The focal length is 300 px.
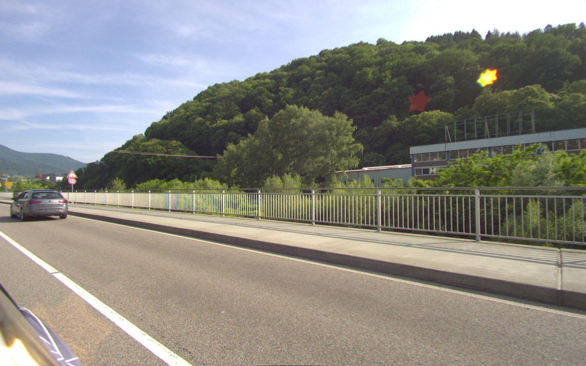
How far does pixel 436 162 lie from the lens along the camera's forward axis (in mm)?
53126

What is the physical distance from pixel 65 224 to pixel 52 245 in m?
6.30

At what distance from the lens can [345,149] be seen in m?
78.7

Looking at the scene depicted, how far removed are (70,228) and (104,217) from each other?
2.59 m

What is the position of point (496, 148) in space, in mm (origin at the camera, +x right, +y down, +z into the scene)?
(32398, -5135, 47381)

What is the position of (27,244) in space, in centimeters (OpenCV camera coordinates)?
(-701, 164, 819)

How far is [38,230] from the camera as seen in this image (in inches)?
440

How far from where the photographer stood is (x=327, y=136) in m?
78.6

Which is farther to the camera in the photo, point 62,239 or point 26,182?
point 26,182

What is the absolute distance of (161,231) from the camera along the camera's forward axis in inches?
416

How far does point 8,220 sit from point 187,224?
10.7 meters

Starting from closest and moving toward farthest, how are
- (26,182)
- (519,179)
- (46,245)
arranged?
(46,245) < (519,179) < (26,182)

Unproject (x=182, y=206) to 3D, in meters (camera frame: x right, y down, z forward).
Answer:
(-5.37, 1.18, 15.37)

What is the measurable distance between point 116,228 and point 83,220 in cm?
467

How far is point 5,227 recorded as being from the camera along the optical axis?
12052mm

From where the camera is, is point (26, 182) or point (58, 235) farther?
point (26, 182)

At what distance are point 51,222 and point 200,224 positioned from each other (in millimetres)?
8779

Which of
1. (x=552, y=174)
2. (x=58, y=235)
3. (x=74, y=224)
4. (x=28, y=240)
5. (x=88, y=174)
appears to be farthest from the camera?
(x=88, y=174)

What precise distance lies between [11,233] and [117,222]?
3490 millimetres

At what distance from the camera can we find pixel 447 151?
5176 cm

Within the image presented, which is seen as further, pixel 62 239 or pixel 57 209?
pixel 57 209

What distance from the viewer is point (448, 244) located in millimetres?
28219

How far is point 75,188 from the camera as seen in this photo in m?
29.2
